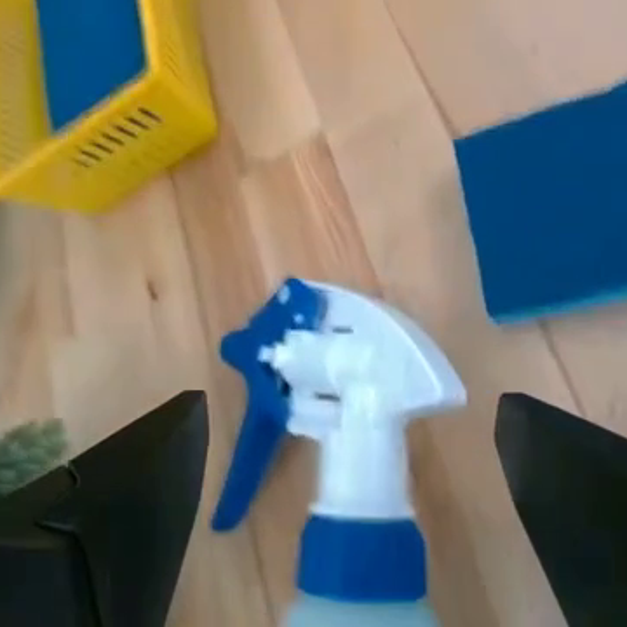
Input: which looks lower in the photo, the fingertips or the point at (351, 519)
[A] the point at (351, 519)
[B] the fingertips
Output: A
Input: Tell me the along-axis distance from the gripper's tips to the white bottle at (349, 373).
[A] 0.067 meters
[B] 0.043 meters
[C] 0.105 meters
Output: B
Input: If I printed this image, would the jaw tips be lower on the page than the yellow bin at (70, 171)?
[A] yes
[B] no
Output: A
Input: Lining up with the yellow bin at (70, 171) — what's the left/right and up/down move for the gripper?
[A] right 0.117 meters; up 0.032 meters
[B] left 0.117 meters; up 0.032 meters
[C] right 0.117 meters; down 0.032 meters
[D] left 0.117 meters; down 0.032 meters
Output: B
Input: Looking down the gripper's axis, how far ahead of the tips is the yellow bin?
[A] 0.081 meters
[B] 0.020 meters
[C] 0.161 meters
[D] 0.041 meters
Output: C
